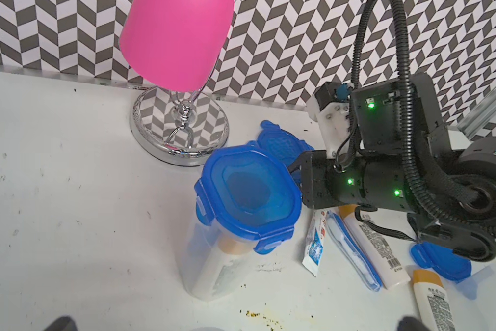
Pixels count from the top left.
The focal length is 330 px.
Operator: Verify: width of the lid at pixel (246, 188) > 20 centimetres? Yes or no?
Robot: no
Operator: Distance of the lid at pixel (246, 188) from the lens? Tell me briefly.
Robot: 27.0 centimetres from the camera.
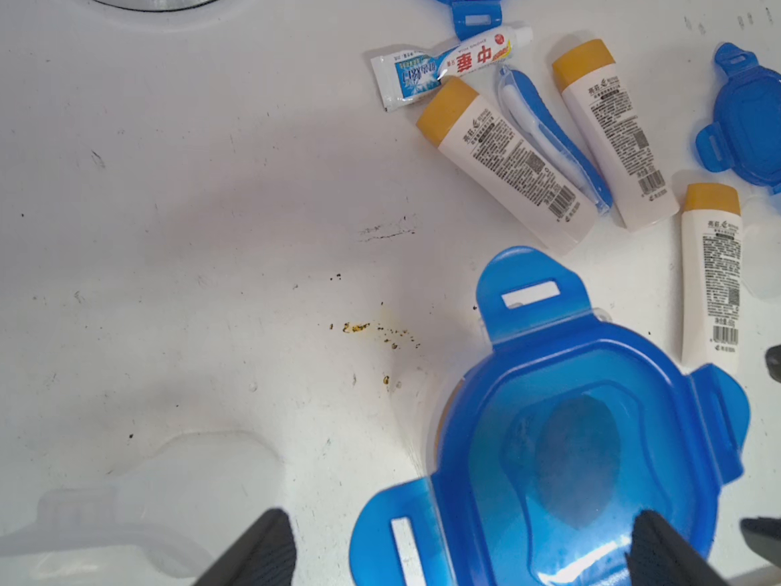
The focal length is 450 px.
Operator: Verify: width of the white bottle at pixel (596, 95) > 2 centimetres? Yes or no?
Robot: yes
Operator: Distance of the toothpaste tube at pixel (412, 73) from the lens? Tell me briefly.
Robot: 27.4 centimetres from the camera.
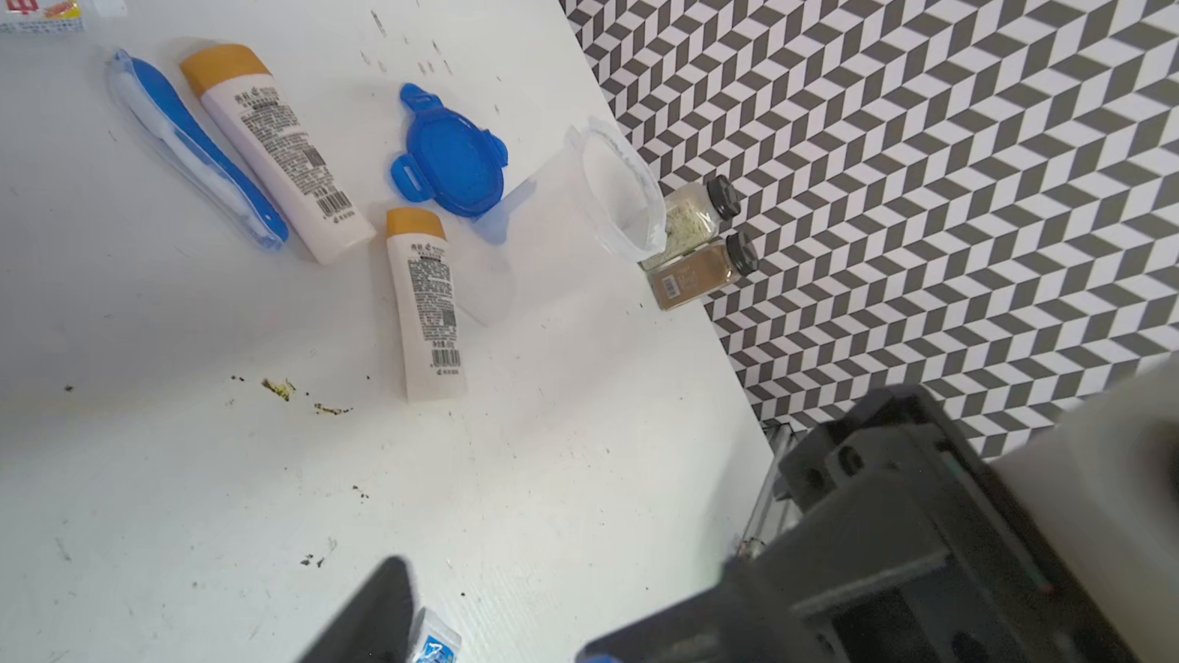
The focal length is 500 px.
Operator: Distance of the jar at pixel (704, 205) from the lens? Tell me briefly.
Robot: 49.5 centimetres from the camera.
